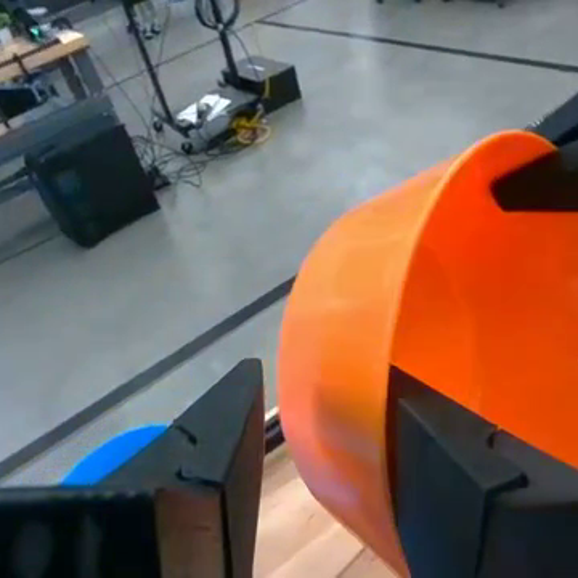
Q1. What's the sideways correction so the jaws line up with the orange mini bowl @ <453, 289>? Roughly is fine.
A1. right by 2 inches

